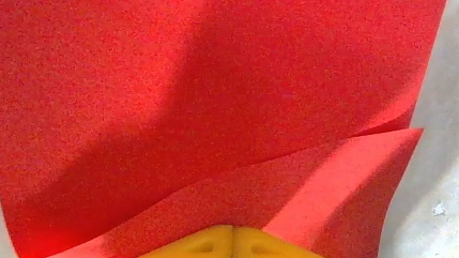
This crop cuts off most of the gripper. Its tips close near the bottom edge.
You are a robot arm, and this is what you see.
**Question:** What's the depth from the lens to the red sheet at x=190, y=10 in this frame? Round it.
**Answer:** approx. 3 inches

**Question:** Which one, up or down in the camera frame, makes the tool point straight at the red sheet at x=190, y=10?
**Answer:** up

